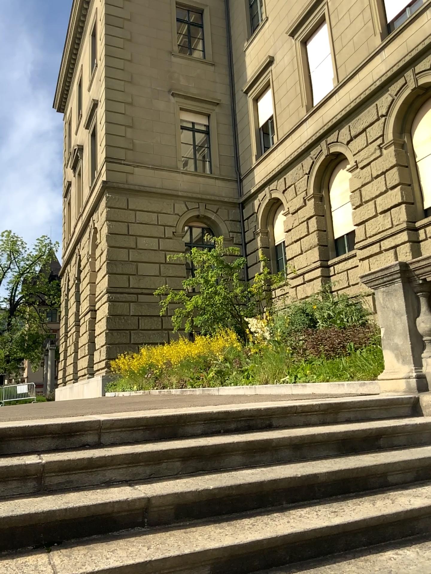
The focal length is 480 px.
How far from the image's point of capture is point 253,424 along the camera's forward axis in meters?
2.99

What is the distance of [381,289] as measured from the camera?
4.16m

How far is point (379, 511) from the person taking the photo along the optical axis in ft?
7.18

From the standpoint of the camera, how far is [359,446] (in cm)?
290

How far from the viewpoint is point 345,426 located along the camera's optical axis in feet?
10.0

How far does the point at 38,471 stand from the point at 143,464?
501 mm

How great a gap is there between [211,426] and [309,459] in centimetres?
61

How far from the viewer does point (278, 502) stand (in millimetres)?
2279

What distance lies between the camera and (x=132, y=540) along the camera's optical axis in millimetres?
1846

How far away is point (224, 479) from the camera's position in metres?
2.27

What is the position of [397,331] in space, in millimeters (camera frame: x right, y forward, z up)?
(1548, 4051, -432)

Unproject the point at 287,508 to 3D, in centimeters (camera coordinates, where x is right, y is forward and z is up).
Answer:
(33, 220, -105)

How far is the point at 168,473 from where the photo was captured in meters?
2.33

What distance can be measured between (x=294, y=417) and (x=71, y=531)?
5.36ft

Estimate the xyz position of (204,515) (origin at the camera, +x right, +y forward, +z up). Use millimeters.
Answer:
(-46, 2125, -1044)
